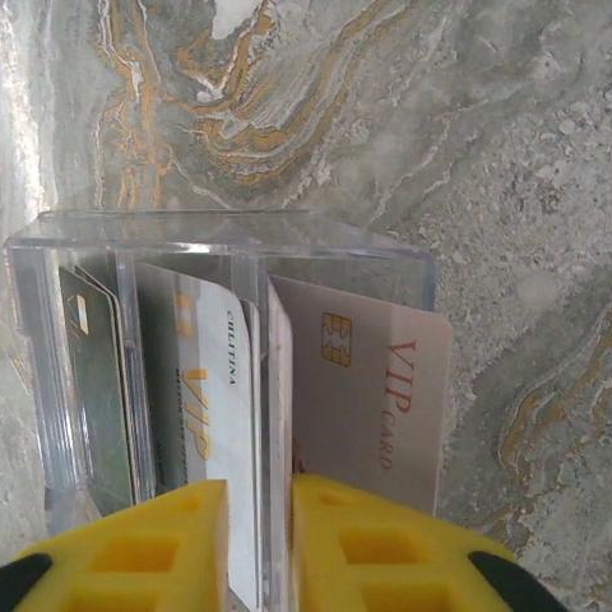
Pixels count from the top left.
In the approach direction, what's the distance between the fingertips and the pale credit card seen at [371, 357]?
2.3 centimeters more.
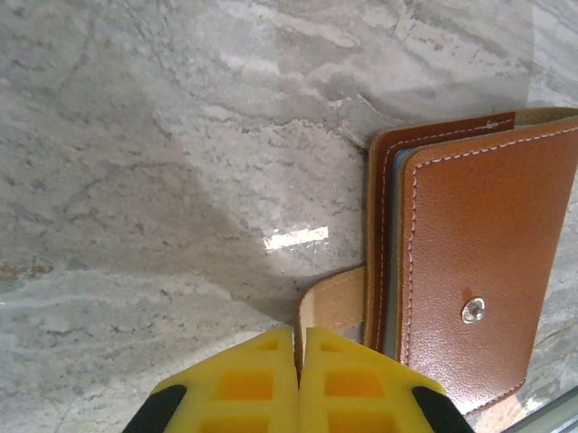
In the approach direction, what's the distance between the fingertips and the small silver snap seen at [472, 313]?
1.8 centimeters more.
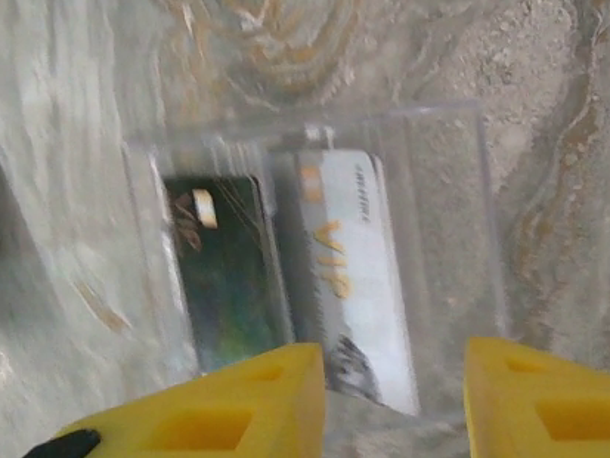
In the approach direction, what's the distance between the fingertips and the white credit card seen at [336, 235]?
8.4 centimeters more.
